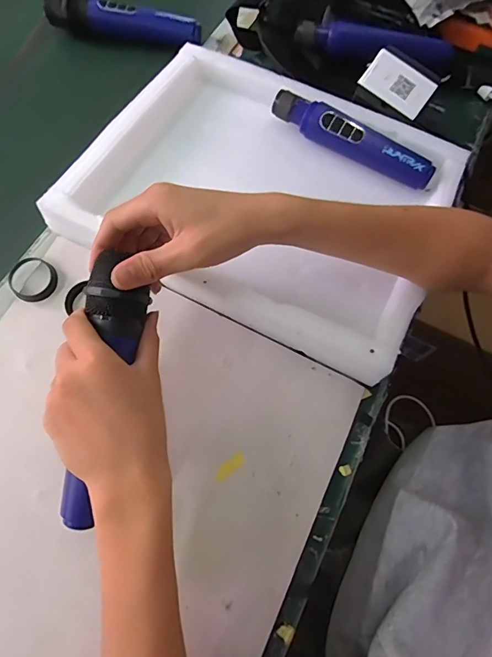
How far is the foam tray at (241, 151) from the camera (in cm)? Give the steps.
Edges: (84, 150), (422, 301)
True size: about 39.4 cm
Apparent size = sqrt((422 - 84)^2 + (301 - 150)^2) = 370 px
Focal length: about 410 px
Depth = focal length * true size / apparent size = 410 * 39.4 / 370 = 43.7 cm
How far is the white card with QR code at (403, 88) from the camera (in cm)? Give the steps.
Edges: (371, 62), (428, 101)
True size: about 8.1 cm
Apparent size = sqrt((428 - 371)^2 + (101 - 62)^2) = 69 px
Depth = focal length * true size / apparent size = 410 * 8.1 / 69 = 48.1 cm
